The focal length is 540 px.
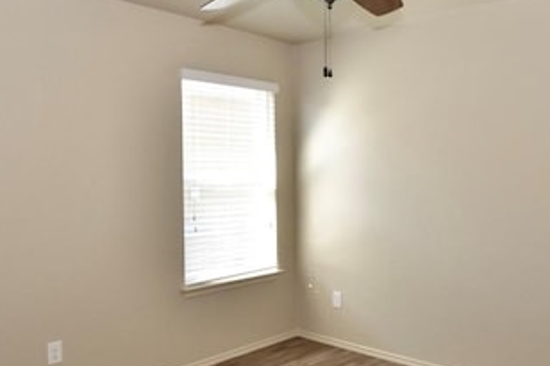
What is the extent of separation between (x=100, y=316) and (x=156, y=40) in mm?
1745

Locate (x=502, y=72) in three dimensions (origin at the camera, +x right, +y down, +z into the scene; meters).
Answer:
(1.40, -0.68, 3.21)

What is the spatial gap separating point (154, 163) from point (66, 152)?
0.57m

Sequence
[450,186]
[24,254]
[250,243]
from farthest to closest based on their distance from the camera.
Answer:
[250,243] > [450,186] > [24,254]

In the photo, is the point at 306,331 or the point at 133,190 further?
the point at 306,331

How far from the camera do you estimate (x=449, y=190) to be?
349 centimetres

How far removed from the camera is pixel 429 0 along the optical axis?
127 inches

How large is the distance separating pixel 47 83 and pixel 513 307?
3.02 metres

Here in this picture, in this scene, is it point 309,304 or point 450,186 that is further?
point 309,304

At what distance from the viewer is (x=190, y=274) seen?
369 cm

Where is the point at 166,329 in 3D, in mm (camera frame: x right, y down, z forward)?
(-697, 953, 3575)

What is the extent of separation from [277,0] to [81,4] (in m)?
1.14

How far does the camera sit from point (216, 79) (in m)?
3.78

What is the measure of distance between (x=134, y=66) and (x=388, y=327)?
8.13 feet

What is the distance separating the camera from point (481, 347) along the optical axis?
133 inches

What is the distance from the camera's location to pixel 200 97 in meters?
3.75

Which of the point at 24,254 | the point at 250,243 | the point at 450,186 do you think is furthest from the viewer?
the point at 250,243

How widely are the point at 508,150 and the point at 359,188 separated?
112cm

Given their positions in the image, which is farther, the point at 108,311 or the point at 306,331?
the point at 306,331

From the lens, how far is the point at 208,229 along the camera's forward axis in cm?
379

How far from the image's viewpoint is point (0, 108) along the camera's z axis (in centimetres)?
285

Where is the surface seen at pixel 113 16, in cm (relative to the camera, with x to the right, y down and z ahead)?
(-97, -101, 328)

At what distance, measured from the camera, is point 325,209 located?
165 inches
